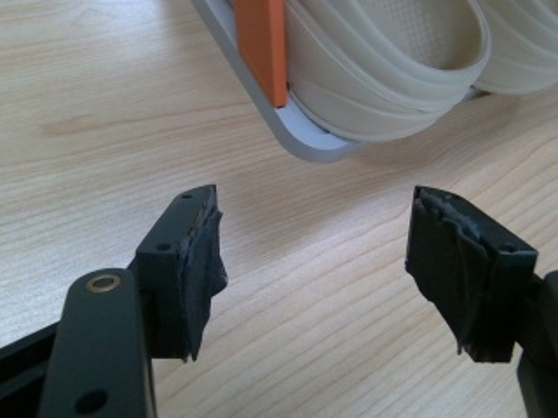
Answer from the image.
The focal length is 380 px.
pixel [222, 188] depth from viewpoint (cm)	17.3
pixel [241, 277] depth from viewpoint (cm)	15.9
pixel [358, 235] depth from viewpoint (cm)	18.4
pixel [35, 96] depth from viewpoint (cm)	16.4
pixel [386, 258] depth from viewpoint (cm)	18.3
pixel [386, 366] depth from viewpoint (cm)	16.3
